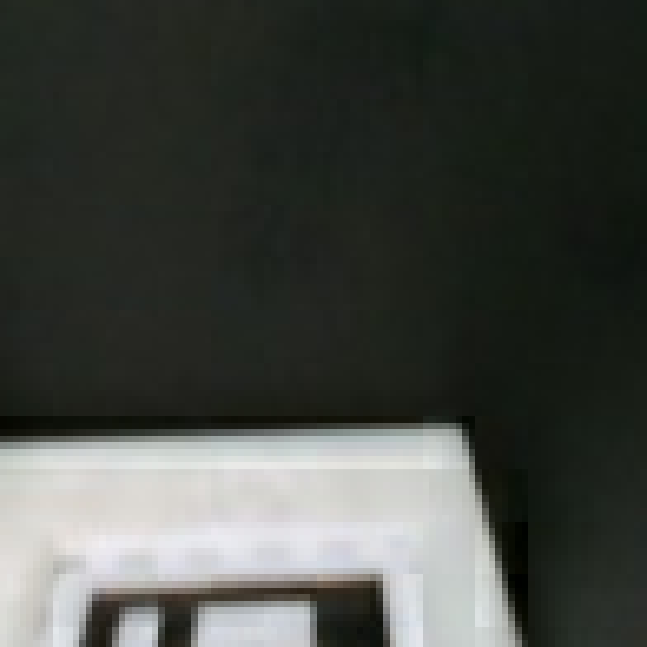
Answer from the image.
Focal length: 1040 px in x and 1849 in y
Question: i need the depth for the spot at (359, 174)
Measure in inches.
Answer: The scene depth at the spot at (359, 174) is 3.4 in.

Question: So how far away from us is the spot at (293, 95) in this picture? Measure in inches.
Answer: Looking through the camera, the spot at (293, 95) is about 3.4 in away.

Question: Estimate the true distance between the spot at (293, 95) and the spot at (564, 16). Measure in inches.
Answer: The estimated distance from the spot at (564, 16) to the spot at (293, 95) is 0.9 in.

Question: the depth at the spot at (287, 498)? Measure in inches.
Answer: From the lens, the spot at (287, 498) is about 3.1 in away.

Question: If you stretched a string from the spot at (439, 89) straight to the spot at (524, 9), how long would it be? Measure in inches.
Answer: The spot at (439, 89) and the spot at (524, 9) sit about 0.3 in from each other.

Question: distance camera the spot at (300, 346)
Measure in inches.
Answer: In this image, the depth of the spot at (300, 346) is roughly 3.5 in.

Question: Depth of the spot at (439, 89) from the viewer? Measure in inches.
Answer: The distance from the camera to the spot at (439, 89) is 3.4 in.

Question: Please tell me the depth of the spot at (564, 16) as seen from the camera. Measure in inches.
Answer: In this image, the depth of the spot at (564, 16) is roughly 3.3 in.

